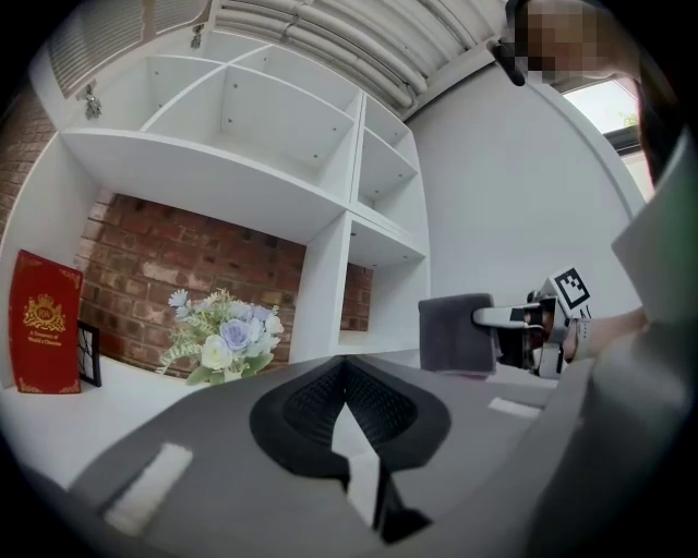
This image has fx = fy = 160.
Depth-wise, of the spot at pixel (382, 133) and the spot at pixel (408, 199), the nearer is the spot at pixel (408, 199).
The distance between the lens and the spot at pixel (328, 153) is 48.1cm.
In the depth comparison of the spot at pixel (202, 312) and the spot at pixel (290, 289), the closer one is the spot at pixel (202, 312).
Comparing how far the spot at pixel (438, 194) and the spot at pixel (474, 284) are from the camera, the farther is the spot at pixel (438, 194).
